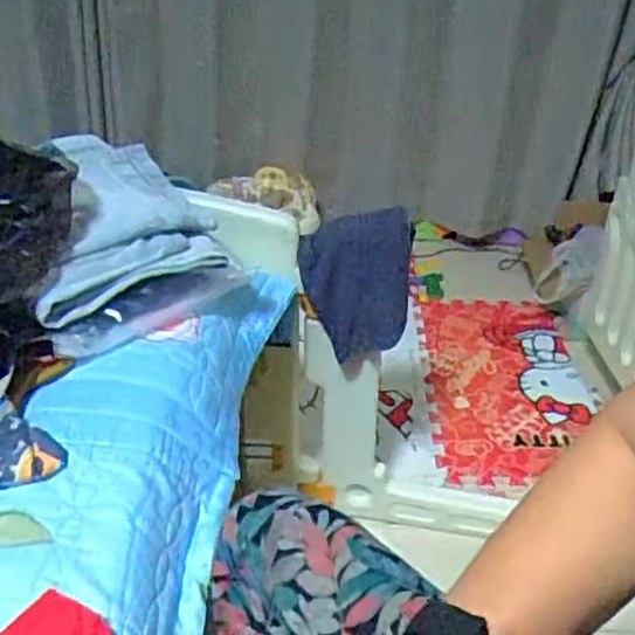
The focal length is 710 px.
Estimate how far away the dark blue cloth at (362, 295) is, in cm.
100.0
